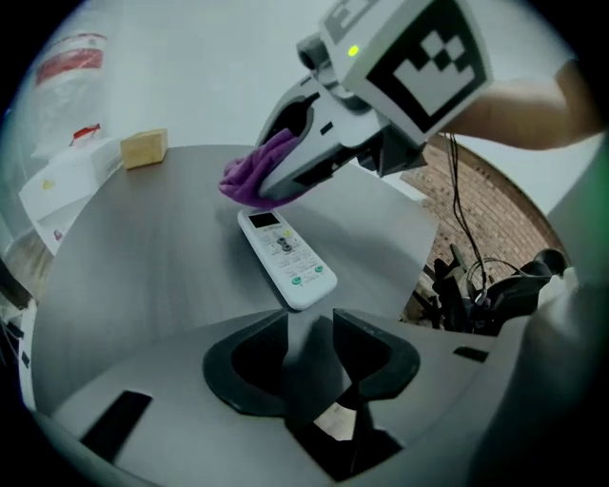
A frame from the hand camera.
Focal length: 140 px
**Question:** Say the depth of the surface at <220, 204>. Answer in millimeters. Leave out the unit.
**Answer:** 188

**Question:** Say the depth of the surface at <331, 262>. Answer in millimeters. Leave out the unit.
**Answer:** 164

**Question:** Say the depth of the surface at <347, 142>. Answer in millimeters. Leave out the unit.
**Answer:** 66

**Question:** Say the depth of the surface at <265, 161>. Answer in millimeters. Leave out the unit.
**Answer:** 113

